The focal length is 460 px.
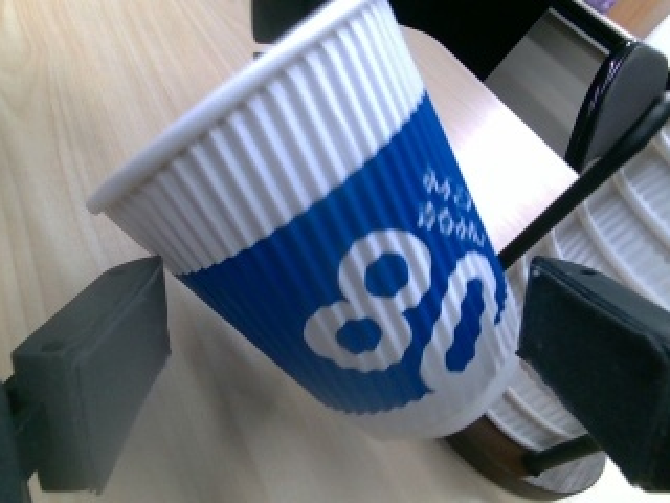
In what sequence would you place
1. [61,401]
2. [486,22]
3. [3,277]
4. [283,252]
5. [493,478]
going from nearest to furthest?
[61,401] < [283,252] < [3,277] < [493,478] < [486,22]

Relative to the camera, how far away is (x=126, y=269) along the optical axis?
3.42 inches

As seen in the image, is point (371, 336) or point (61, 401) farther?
point (371, 336)

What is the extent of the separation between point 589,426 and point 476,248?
1.56 inches

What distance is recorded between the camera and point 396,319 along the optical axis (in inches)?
3.64

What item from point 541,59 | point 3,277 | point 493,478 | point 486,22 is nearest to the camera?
point 3,277

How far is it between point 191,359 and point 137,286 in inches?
3.18

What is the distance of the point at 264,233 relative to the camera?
7.9 cm

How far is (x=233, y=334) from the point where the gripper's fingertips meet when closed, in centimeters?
7.2

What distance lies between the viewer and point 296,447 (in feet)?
0.498

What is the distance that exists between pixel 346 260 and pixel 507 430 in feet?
0.455

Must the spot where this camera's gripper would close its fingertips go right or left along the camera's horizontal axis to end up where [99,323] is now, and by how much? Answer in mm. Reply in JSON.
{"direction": "left", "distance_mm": 37}

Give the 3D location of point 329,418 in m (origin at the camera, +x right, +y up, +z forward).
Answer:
(-0.002, -0.060, 0.165)

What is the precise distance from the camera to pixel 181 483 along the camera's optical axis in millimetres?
127

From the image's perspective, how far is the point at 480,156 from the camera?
0.416m

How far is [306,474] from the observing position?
0.147 metres

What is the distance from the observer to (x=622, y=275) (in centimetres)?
14.6

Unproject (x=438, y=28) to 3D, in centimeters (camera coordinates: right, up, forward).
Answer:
(27.8, 60.4, 124.7)

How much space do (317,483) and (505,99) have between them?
1.586 m

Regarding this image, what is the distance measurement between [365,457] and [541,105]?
5.140 feet

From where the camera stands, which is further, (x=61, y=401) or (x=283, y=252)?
(x=283, y=252)

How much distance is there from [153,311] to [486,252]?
0.241 ft

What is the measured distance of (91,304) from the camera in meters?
0.073

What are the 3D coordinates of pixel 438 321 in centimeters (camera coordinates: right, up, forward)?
(2.1, -1.5, 9.6)

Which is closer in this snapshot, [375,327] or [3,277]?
[375,327]

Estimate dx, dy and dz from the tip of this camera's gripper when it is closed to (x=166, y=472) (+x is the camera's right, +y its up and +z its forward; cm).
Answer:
(-5.0, -5.7, 1.5)

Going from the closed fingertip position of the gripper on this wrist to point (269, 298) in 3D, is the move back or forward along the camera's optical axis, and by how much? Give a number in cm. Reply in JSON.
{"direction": "back", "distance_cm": 2.5}
